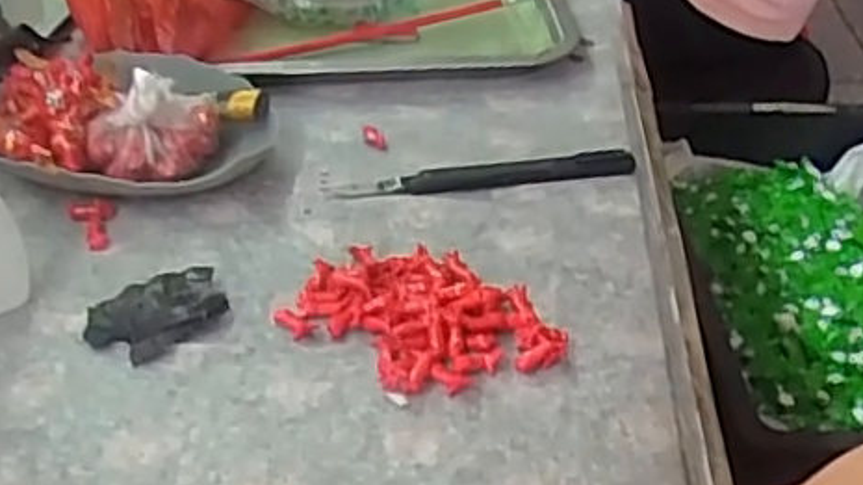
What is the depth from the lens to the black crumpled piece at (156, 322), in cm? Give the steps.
Opposite edges: (86, 343), (213, 270)
Actual size parallel to the image plane ≈ 6.6 cm
Size in the image = sqrt((213 - 86)^2 + (343 - 270)^2) = 146 px
Focal length ≈ 1050 px
Distance from the camera = focal length * actual size / size in the image = 1050 * 6.6 / 146 = 47.5 cm
